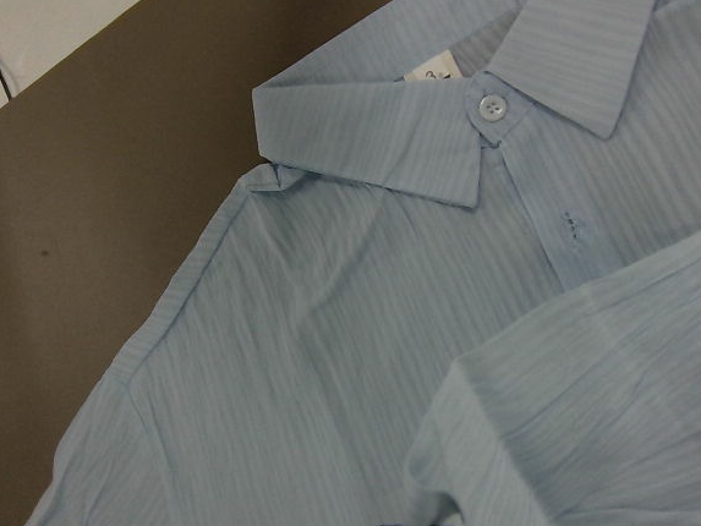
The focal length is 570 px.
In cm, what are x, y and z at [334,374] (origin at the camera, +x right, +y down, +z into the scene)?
(-0.8, 5.6, 28.2)

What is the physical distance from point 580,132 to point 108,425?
301 mm

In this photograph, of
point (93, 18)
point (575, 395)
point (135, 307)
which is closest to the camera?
point (575, 395)

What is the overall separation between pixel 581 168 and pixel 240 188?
177mm

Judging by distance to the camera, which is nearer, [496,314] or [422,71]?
[496,314]

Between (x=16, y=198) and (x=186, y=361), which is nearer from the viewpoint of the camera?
(x=186, y=361)

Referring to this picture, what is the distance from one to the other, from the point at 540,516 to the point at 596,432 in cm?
5.6

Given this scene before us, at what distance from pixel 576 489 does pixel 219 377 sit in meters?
0.185

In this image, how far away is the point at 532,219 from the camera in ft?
0.824

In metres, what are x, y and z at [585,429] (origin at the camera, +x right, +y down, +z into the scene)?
(0.096, 0.068, 0.229)

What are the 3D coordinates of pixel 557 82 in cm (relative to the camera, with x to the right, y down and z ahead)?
(9.3, -8.2, 25.2)

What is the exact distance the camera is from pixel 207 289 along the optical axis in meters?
0.318

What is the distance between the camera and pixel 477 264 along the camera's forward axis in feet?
0.852

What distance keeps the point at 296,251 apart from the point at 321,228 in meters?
0.018

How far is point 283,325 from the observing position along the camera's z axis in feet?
0.974

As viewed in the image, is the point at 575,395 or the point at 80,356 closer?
the point at 575,395

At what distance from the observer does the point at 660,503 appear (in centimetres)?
22.0

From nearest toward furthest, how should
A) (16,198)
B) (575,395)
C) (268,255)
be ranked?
(575,395), (268,255), (16,198)

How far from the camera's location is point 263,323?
0.302 m

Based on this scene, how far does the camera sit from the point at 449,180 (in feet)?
0.880

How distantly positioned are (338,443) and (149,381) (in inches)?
4.78

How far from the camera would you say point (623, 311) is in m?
0.232

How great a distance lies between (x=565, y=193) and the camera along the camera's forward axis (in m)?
0.247
